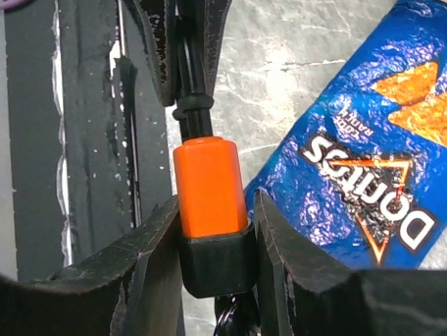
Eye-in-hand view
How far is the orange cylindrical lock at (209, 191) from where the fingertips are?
1.7 in
